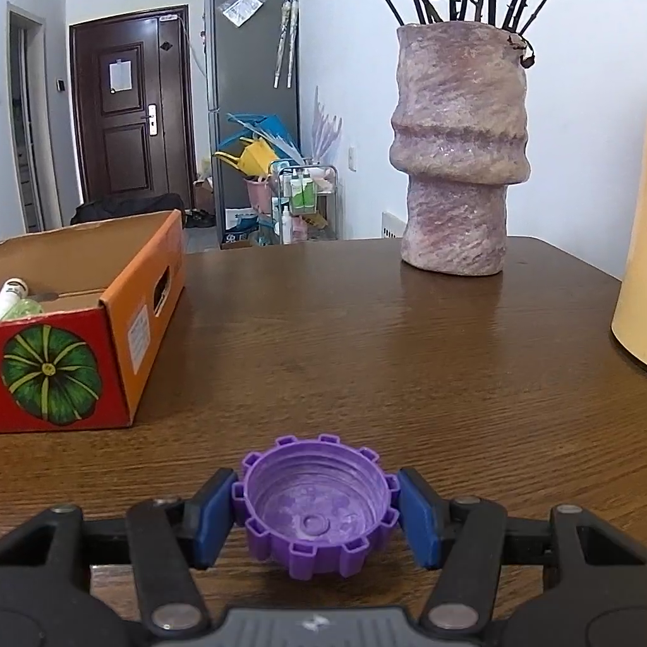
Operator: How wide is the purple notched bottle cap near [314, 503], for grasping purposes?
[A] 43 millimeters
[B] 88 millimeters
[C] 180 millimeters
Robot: A
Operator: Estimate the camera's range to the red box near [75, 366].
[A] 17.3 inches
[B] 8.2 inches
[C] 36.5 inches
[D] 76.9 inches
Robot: B
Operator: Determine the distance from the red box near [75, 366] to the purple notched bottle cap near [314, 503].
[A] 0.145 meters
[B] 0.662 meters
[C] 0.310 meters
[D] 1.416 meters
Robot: A
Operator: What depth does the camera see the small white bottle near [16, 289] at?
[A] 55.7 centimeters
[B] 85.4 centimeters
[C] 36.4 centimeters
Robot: C
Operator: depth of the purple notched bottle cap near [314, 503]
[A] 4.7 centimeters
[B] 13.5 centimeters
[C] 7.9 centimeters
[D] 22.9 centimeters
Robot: B
